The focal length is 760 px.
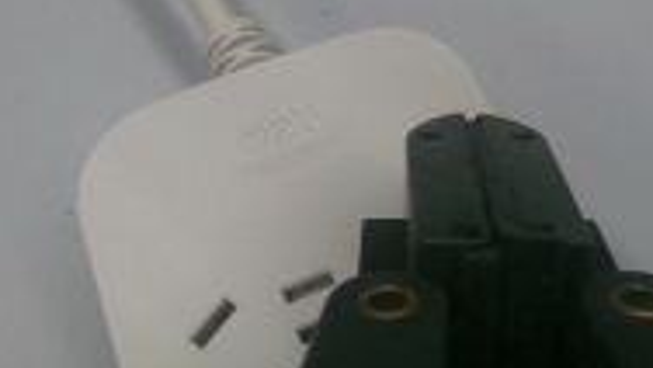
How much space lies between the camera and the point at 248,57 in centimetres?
13.5

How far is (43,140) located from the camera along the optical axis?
156mm

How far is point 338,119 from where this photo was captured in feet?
0.393

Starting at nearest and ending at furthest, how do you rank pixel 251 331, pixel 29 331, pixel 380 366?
pixel 380 366, pixel 251 331, pixel 29 331

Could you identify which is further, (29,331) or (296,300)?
(29,331)

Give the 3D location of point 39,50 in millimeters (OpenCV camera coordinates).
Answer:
(-61, -29, 165)

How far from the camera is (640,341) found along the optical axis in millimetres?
64

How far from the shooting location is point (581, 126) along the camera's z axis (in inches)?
5.99

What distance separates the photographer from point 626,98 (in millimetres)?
154

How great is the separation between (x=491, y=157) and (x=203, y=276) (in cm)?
4.7

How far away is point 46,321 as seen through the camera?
0.142 meters

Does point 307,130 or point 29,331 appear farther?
point 29,331

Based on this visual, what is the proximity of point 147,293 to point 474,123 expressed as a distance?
0.052 m

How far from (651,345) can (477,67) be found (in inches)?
4.03

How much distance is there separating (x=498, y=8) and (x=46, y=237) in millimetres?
105

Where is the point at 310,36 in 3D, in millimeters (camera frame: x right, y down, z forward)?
(-3, -32, 163)

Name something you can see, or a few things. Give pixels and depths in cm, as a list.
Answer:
- strip (262, 185): 11.6 cm

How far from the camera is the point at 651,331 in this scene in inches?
2.58
